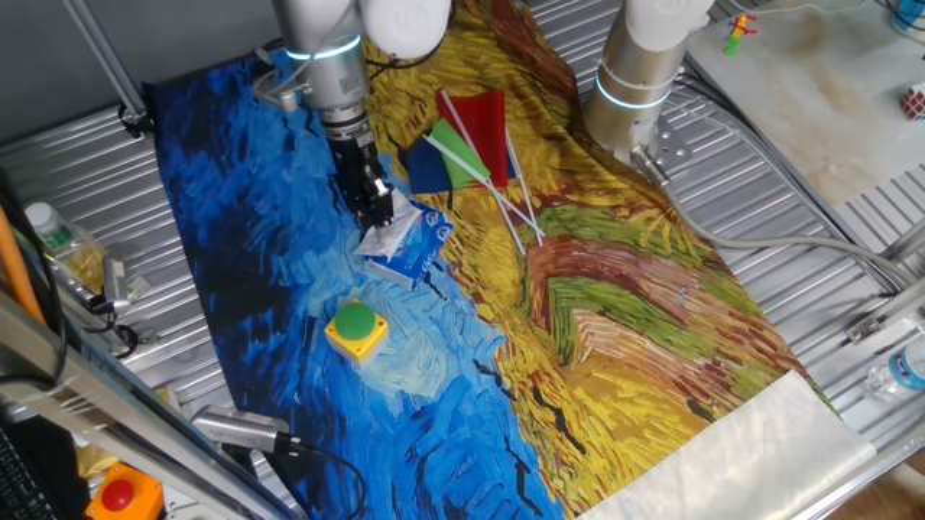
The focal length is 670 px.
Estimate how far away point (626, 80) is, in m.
1.039
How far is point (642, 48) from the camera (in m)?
0.977
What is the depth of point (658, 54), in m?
0.981
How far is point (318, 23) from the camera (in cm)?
84.4
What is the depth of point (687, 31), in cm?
94.4
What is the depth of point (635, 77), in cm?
102.7
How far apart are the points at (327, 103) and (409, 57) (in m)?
0.176
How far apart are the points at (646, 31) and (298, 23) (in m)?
0.481
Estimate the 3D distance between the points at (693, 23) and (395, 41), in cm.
43.7
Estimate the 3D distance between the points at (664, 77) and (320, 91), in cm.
52.3
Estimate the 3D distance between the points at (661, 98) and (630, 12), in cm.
19.3
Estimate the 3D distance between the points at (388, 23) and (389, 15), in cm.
1.0
